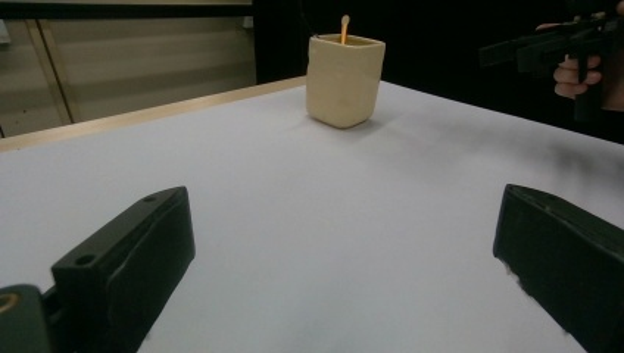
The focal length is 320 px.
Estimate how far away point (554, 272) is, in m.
0.071
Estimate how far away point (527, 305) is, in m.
0.212
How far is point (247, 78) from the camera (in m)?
1.889
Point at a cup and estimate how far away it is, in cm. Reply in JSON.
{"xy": [346, 81], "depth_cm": 40.1}
